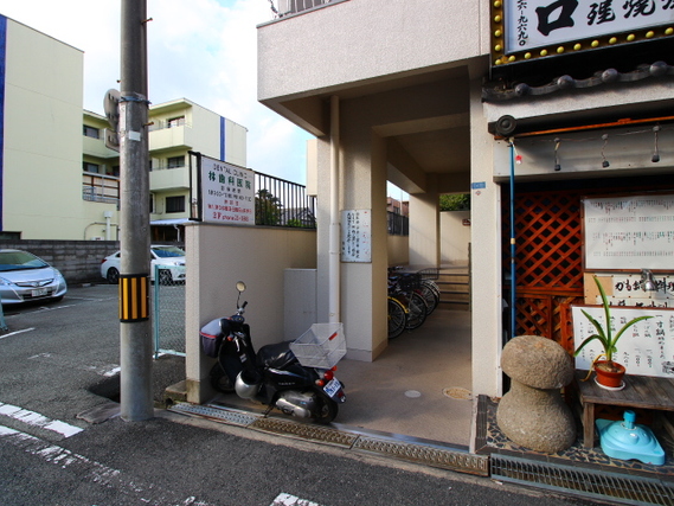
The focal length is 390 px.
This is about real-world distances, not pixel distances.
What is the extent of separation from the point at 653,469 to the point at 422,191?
9.15m

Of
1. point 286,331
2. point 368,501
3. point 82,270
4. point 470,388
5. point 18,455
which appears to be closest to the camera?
point 368,501

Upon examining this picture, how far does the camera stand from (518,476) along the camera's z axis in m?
2.84

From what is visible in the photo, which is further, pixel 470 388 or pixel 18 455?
pixel 470 388

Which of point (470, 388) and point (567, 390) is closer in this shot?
point (567, 390)

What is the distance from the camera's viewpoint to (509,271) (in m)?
4.24

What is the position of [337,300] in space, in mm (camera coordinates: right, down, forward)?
(0, 658, 5395)

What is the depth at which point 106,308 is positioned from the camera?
948 cm

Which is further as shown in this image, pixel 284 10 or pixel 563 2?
pixel 284 10

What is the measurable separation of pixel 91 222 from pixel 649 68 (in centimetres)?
2184

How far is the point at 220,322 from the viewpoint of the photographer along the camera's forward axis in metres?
4.03

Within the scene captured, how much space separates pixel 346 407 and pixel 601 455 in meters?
2.22

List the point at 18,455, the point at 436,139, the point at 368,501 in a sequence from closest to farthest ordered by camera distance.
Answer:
1. the point at 368,501
2. the point at 18,455
3. the point at 436,139

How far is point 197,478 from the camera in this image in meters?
2.88

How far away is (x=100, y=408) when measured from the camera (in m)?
4.10

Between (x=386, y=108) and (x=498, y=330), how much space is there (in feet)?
10.6

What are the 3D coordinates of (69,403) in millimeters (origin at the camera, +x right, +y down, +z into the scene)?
(-2920, 1640, 4209)

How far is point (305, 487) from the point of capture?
275 cm

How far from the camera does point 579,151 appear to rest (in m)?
3.59

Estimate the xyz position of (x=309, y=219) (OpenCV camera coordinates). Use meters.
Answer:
(-0.48, -0.59, 6.89)

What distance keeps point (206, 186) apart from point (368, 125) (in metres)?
2.48

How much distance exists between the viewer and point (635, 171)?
3.50 metres

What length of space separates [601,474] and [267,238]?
4.20m
